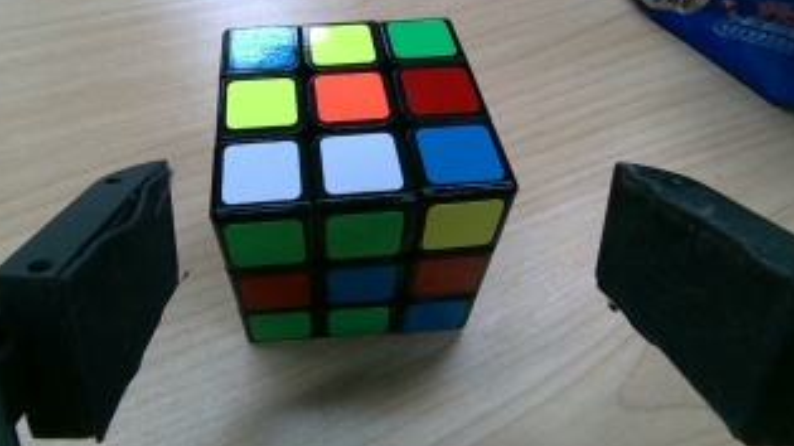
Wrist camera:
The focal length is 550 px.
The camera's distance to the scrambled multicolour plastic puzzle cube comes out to 9 cm.
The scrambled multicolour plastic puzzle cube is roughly 5 cm across.
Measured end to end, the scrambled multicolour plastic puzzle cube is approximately 7 cm.
